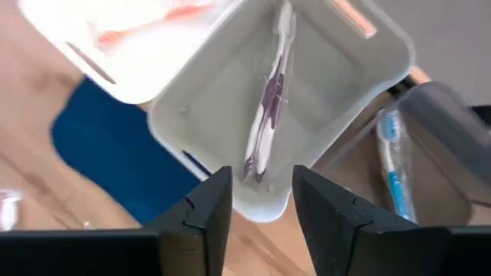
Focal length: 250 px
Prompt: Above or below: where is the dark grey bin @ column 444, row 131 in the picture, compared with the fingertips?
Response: above

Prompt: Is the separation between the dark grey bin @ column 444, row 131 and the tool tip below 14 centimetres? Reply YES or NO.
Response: NO

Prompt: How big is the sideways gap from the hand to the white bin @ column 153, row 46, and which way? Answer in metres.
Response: 0.11 left

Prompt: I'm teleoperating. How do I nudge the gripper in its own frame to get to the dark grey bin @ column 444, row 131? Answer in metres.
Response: 0.19 right, then 0.03 down, then 0.14 forward

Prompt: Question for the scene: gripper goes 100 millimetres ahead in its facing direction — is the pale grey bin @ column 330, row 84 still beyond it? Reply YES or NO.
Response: YES

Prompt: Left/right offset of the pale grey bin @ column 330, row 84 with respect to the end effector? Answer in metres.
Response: 0.08 right

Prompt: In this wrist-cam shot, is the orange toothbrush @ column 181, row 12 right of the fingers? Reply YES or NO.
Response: NO

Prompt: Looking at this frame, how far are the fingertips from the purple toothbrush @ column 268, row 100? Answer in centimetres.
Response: 18

